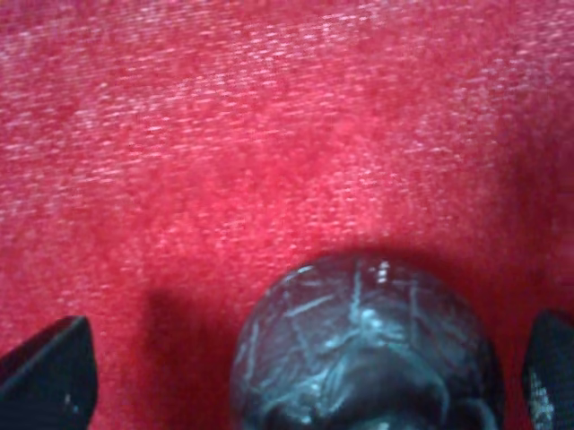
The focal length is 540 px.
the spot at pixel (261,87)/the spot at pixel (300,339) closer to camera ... spot at pixel (300,339)
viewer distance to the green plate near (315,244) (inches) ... not in the image
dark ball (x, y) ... (359,344)
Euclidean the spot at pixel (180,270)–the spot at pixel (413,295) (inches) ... 2.6
